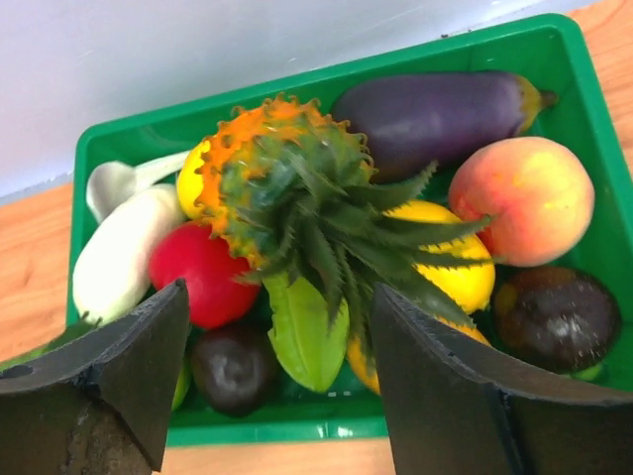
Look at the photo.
Input: Suppose the picture is rotated 180 degrees. Which side of the gripper would the red apple at pixel (198,272) then be on, left or right?
Output: right
Input: Which way does the eggplant at pixel (435,113) slide in the picture if it's pulled toward the pineapple at pixel (292,188), left or right?
Output: left
Input: In the camera image, which way should you not move to go from the peach at pixel (520,197) toward the pineapple at pixel (292,188), left or right?
Output: right
Input: If the red apple at pixel (198,272) had been mistakenly moved to exactly where the eggplant at pixel (435,113) is, which way would it need to go back in the image, left or right?
Output: left
Input: If the gripper sweeps from the far right of the camera view to the far left, does it pass the peach at pixel (520,197) after or before passing its current position?
Output: before
